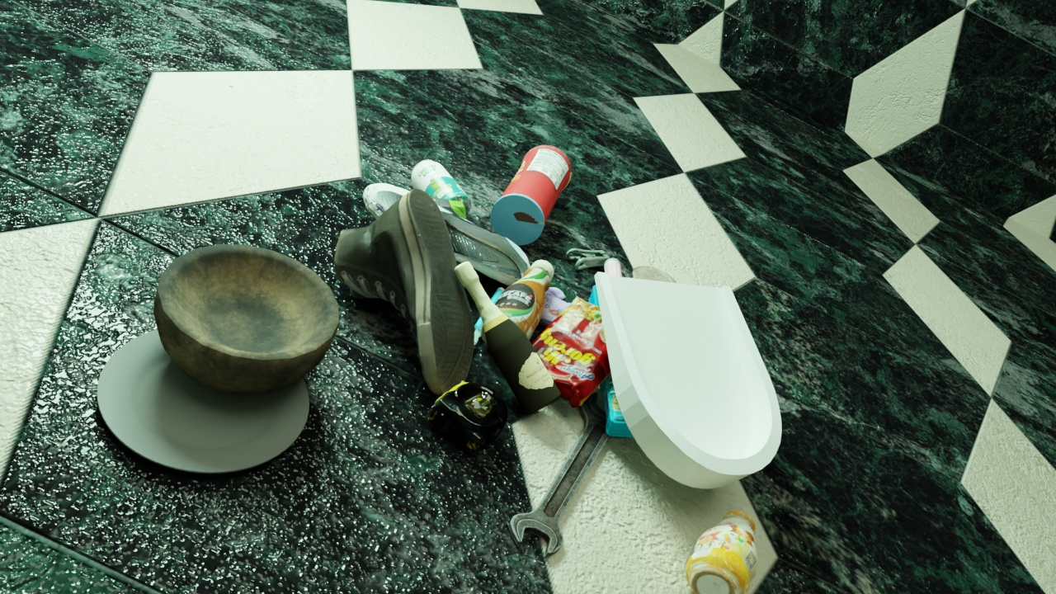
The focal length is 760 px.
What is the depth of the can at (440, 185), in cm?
110.6
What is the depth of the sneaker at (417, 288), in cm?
85.4
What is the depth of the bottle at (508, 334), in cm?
85.1
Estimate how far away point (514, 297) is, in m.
0.929
